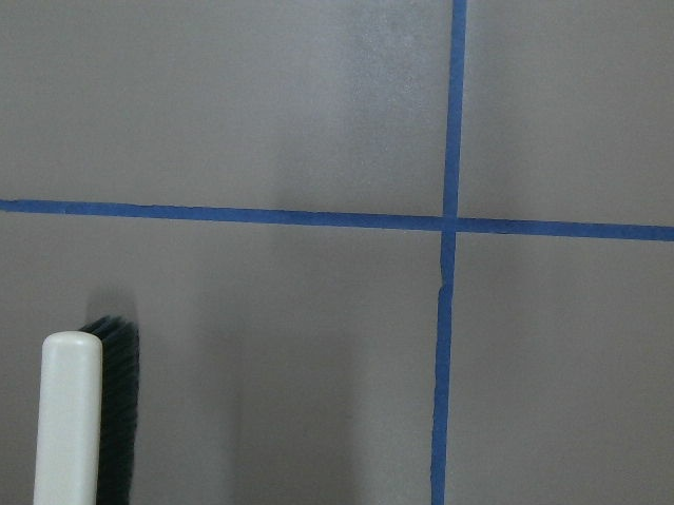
what is distance of the surface at (93,227) to the camera
~36.8 centimetres.
What's the depth to the surface at (13,233)?
~37.4 centimetres.
Tell me the distance from the camera to the surface at (388,163).
~34.8 centimetres.
How much distance separates the camera from the surface at (152,85)?
~37.0 centimetres.
Guess how far the surface at (462,289) is from the lens.
~33.8 centimetres.
Checking: how far is the surface at (388,163) from the surface at (455,459)?
~20.9 centimetres.
Distance of the surface at (152,85) relative to the surface at (93,227)?
~11.6 centimetres.
depth of the surface at (455,459)
~33.1 centimetres.
